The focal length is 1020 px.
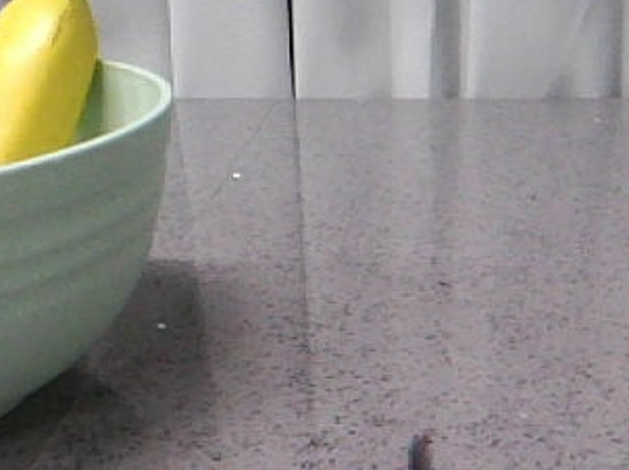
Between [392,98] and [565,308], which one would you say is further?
[392,98]

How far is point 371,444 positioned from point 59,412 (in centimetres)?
10.4

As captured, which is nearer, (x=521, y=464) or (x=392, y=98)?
(x=521, y=464)

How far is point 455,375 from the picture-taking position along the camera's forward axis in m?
0.348

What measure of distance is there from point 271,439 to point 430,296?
0.396 ft

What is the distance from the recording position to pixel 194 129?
679 millimetres

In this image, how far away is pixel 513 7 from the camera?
2.369 ft

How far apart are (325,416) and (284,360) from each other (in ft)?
0.143

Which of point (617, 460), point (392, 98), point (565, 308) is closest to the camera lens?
point (617, 460)

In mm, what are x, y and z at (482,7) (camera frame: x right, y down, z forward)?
(118, -160, 724)

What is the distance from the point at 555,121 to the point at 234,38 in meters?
0.240

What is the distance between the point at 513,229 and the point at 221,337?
167mm

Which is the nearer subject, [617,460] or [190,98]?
[617,460]

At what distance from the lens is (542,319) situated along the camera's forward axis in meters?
0.388

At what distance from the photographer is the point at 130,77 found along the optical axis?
374mm

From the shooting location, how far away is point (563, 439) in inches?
12.05

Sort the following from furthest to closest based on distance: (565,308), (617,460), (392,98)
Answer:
(392,98)
(565,308)
(617,460)

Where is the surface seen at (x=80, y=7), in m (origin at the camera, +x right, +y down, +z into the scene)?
(-0.083, -0.081, 0.377)

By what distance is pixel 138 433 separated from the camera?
0.322m

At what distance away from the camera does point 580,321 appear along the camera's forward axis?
38.5 centimetres

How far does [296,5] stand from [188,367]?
0.432m

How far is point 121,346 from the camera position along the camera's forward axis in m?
0.380

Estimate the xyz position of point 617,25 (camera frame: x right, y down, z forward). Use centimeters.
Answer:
(21.5, -14.8, 72.3)
